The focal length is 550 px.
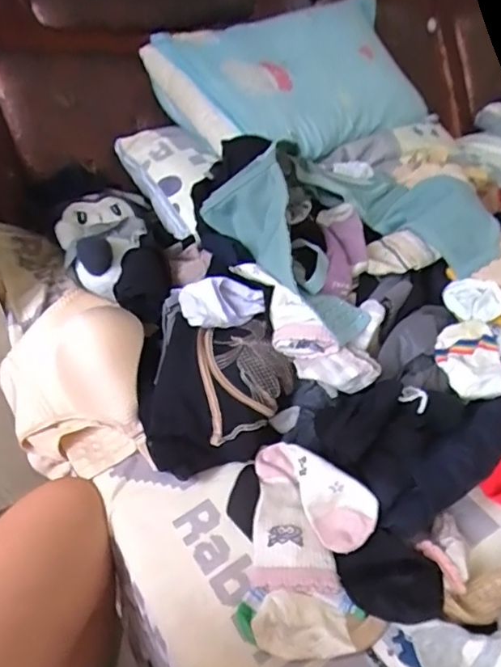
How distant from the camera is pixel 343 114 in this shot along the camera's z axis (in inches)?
37.04

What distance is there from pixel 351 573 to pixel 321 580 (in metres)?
0.03

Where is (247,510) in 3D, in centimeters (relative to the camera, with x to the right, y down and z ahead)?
(-0.3, 18.1, 55.8)

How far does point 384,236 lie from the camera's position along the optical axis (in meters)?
0.69

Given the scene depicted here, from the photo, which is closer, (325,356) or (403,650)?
(403,650)

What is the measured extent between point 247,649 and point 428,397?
0.977 feet

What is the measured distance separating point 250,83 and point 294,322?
512 mm

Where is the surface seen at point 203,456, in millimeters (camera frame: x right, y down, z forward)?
(-51, 133, 592)

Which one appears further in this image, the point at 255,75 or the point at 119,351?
the point at 255,75

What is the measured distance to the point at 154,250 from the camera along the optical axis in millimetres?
735

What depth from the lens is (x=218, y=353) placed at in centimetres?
62.1

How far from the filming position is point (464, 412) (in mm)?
583

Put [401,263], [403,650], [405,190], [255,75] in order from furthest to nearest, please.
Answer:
[255,75] → [405,190] → [401,263] → [403,650]

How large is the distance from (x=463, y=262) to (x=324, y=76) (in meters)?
0.48

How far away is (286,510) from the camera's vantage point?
545mm

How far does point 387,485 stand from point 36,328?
435 mm

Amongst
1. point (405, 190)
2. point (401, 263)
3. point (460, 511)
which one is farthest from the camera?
point (405, 190)

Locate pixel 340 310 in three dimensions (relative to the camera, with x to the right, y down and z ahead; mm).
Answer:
(102, -27, 619)

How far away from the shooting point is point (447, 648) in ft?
1.47

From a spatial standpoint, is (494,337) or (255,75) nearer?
(494,337)

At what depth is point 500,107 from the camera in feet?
4.32

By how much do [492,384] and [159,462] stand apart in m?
0.37

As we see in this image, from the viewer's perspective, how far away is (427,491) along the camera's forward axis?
1.729 ft
